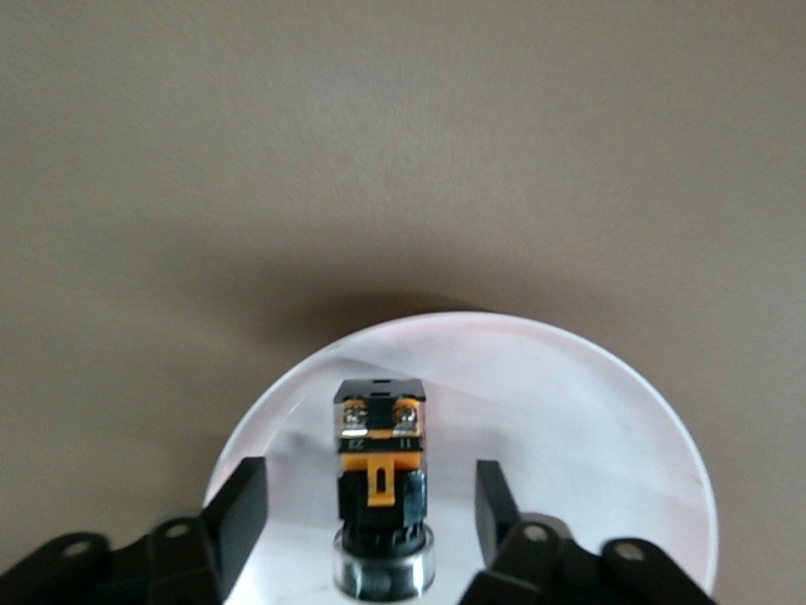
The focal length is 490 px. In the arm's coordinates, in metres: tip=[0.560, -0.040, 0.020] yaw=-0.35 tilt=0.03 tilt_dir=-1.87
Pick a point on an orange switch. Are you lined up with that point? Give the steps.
Orange switch: pixel (379, 485)
Where the gripper would land: (373, 481)
Error right in the picture: about 0.002 m
Error up in the picture: about 0.004 m
Picture right, in the arm's axes = (cos(yaw), sin(yaw)) = (cos(-0.35), sin(-0.35)) = (0.939, -0.343)
Picture up, in the arm's axes = (-sin(yaw), cos(yaw)) = (0.343, 0.939)
Move = error right * picture right + error up * picture up = 0.002 * (0.939, -0.343) + 0.004 * (0.343, 0.939) = (0.003, 0.003) m
Target = tip + move = (0.560, -0.040) + (0.003, 0.003) = (0.563, -0.037) m
Distance to move = sqrt(0.003^2 + 0.003^2) = 0.004 m
Lined up (within 0.02 m)? 0.004 < 0.02, so yes
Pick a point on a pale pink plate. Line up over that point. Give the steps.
Pale pink plate: pixel (579, 427)
Where the gripper would land: (373, 481)
Error right in the picture: about 0.076 m
Error up in the picture: about 0.010 m
Picture right, in the arm's axes = (cos(yaw), sin(yaw)) = (cos(-0.35), sin(-0.35)) = (0.939, -0.343)
Picture up, in the arm's axes = (-sin(yaw), cos(yaw)) = (0.343, 0.939)
Move = error right * picture right + error up * picture up = 0.076 * (0.939, -0.343) + 0.010 * (0.343, 0.939) = (0.075, -0.017) m
Target = tip + move = (0.560, -0.040) + (0.075, -0.017) = (0.635, -0.057) m
Distance to move = sqrt(0.075^2 + (-0.017)^2) = 0.077 m
Lined up already (within 0.02 m)? 0.077 >= 0.02, so no
